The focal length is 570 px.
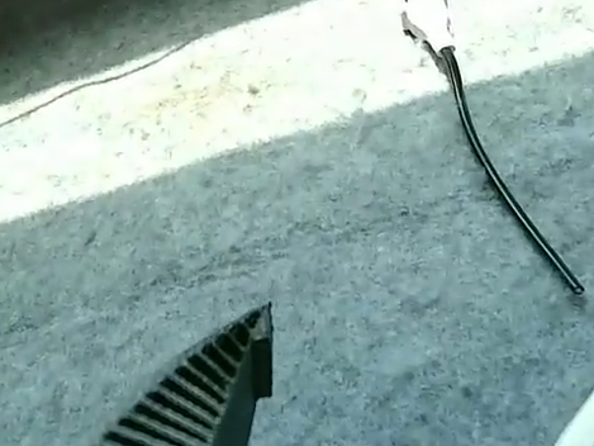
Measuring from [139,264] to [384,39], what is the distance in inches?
6.26

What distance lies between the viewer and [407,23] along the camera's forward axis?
28.5 centimetres

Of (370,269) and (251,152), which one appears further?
(251,152)

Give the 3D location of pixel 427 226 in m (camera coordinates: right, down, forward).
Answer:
(0.053, 0.001, 0.232)

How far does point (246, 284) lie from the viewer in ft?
0.779

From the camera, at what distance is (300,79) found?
28.3 cm

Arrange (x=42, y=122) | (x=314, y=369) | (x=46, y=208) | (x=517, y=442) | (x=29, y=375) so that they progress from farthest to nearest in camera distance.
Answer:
(x=42, y=122), (x=46, y=208), (x=29, y=375), (x=314, y=369), (x=517, y=442)

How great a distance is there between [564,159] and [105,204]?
204 mm

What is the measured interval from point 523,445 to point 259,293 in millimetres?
111

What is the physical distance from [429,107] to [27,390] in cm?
21.1

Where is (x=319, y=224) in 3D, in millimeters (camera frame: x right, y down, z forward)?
(10, 1, 243)

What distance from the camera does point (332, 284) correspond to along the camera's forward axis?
229 millimetres

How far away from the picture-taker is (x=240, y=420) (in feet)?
0.349

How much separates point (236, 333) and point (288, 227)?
0.132 m

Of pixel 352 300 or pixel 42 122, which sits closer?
pixel 352 300

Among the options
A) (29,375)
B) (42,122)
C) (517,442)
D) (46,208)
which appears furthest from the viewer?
(42,122)

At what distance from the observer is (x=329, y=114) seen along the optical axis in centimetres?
26.9

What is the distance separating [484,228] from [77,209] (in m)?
0.186

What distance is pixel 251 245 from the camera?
0.245 m

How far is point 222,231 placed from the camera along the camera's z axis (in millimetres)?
251

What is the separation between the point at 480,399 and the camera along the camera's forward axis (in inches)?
7.78

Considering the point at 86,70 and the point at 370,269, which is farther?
the point at 86,70

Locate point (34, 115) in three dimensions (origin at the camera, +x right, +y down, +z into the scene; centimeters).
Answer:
(-14.2, -5.8, 31.2)
